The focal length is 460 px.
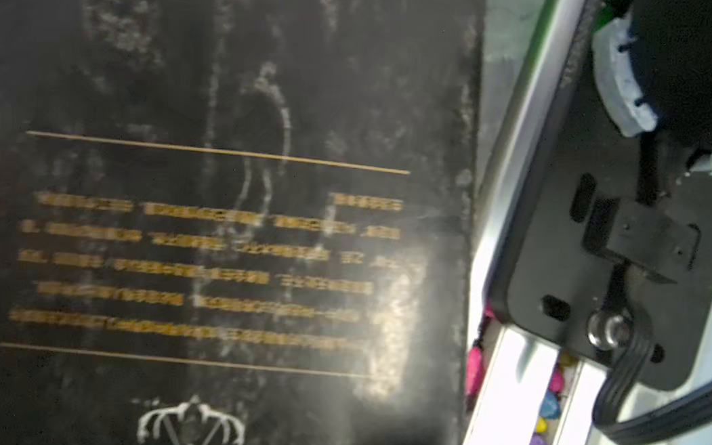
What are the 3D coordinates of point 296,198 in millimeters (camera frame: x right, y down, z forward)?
(-17, -6, 128)

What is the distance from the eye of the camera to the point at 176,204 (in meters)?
0.121

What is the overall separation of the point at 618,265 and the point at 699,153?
4.2cm

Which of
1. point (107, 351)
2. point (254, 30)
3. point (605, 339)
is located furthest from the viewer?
point (605, 339)

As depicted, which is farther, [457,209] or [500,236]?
[500,236]

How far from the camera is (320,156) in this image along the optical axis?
13.2 centimetres

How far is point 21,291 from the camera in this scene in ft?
0.356

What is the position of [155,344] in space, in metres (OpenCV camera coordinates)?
(-0.054, 0.031, 0.114)

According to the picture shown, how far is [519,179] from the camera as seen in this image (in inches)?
6.54

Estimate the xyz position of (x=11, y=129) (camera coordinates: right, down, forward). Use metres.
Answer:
(-0.093, -0.024, 0.113)

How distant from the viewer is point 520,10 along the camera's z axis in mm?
174

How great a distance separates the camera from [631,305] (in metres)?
0.154

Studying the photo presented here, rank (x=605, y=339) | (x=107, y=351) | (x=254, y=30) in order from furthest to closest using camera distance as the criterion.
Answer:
(x=605, y=339) > (x=254, y=30) > (x=107, y=351)

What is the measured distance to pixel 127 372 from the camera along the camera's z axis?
11.1 cm

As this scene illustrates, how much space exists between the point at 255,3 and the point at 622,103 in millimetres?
117

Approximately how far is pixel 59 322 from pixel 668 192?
0.187m

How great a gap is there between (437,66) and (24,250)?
125 mm

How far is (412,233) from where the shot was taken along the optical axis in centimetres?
13.3

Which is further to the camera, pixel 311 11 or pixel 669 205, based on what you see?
pixel 669 205

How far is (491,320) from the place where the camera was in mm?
166

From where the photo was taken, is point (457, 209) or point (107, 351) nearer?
point (107, 351)

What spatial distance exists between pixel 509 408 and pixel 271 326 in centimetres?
8.7

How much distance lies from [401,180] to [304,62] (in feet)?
0.138
